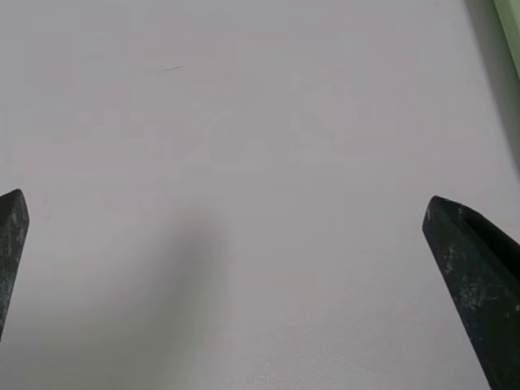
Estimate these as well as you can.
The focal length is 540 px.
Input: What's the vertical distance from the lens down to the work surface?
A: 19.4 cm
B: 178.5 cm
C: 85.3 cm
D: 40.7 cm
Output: A
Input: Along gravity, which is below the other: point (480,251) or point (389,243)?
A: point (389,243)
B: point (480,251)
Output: A
